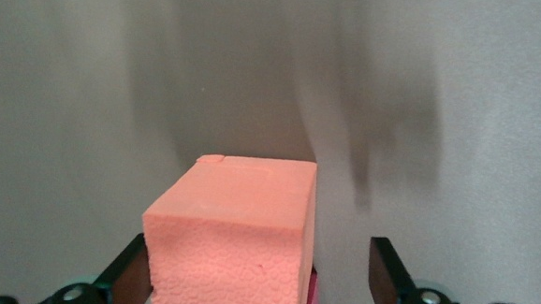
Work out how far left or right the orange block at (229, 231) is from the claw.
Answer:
left 0.4 in
